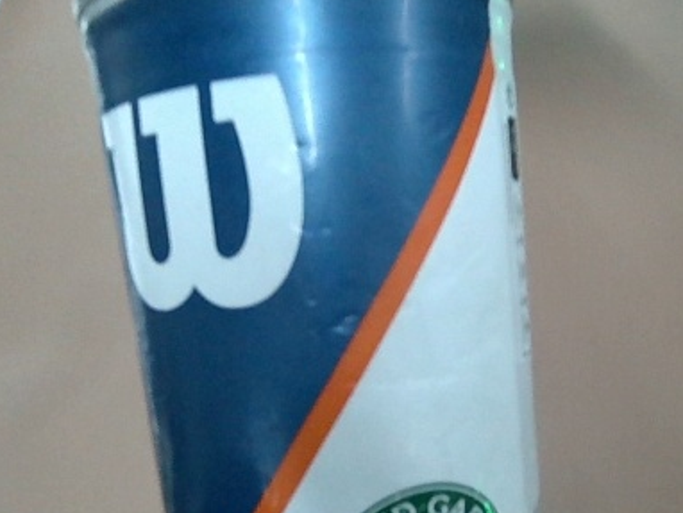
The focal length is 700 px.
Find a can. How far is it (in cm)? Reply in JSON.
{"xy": [329, 347], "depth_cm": 9.9}
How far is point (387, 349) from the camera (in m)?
0.101
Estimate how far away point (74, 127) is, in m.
0.677
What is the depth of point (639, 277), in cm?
48.7
